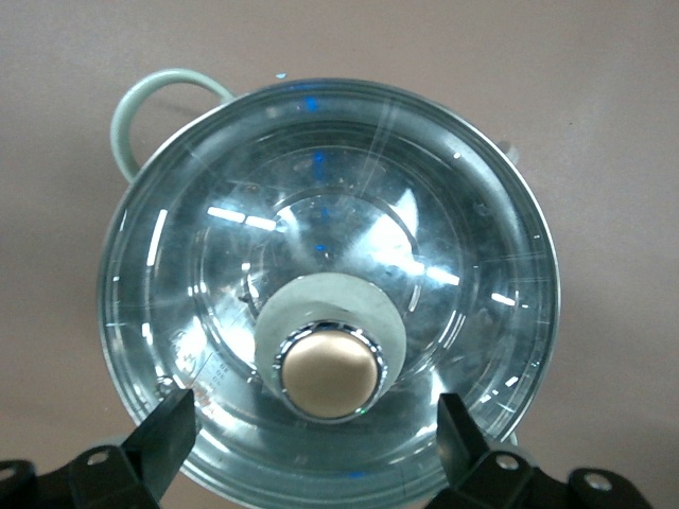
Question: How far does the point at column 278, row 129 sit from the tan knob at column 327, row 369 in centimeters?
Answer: 12 centimetres.

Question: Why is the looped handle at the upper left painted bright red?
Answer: The looped handle at the upper left isn't red; it's a pale green.

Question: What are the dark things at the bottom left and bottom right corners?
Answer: The gripper's black fingers

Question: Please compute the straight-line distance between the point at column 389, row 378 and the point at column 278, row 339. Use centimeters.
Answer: 5 centimetres.

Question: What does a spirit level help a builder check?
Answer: It helps check whether a surface is perfectly horizontal or vertical.

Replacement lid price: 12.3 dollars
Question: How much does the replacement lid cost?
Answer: 12.3 dollars

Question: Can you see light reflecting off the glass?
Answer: Yes, there are several bright reflections on the glass.

